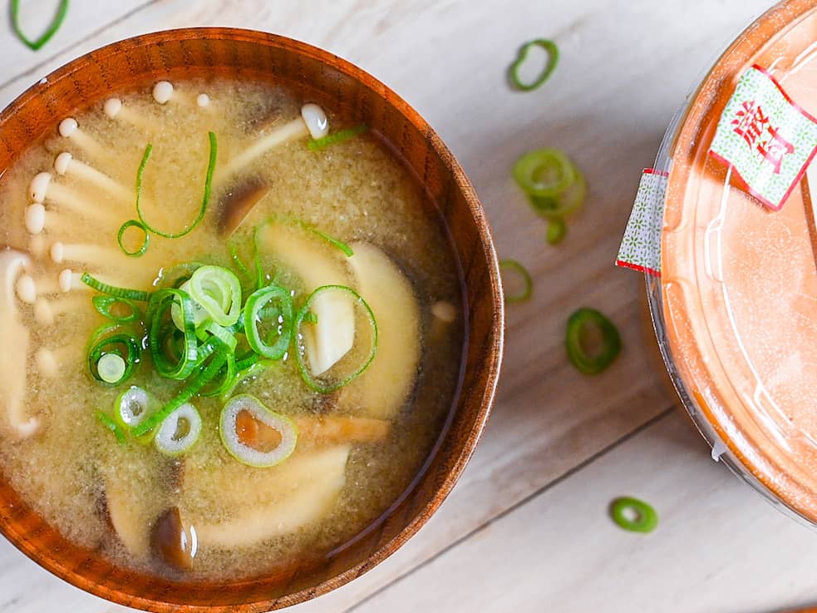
Q1. Looking at this photo, what's the depth of the brown wooden bowl at x=132, y=76? Use a full sentence.
A1. The brown wooden bowl at x=132, y=76 sits 11.0in from the camera.

Q2. What's the camera depth reading for the miso soup? Use a full sentence.
A2. The distance between the camera and the miso soup comes out to 10.5in.

Q3. How far does the camera sit from the scallion garnish at x=138, y=203? Use a full sentence.
A3. The picture puts the scallion garnish at x=138, y=203 at a depth of 10.9in.

Q4. What distance separates the sliced green onion at x=302, y=349 from the camera? Use a full sentence.
A4. The sliced green onion at x=302, y=349 sits 11.0in from the camera.

Q5. What is the distance between the camera and the spot at x=725, y=369? Use a full sentence.
A5. The distance between the camera and the spot at x=725, y=369 comes out to 10.2in.

Q6. Report the depth value at the spot at x=86, y=177. Use a full sentence.
A6. The camera sees the spot at x=86, y=177 at a depth of 11.0in.

Q7. For this image, determine the depth of the spot at x=155, y=102. Use a full sentence.
A7. Looking through the camera, the spot at x=155, y=102 is about 11.1in away.

Q8. Tell me how far into the scene the spot at x=99, y=302 sits, measured from the camera. Use a full sentence.
A8. Measured from the camera, the spot at x=99, y=302 is 10.9in away.

